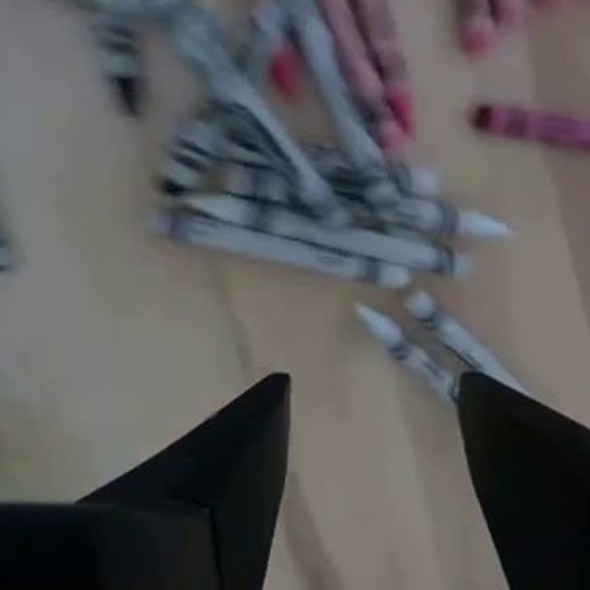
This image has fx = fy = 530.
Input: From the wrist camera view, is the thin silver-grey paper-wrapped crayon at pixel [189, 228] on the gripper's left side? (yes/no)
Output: yes
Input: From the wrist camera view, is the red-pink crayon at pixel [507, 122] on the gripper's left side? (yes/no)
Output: no
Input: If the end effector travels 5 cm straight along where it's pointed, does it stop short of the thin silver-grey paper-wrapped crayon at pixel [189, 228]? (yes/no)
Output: yes
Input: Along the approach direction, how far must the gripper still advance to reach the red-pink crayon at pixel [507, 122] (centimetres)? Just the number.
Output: 7.8
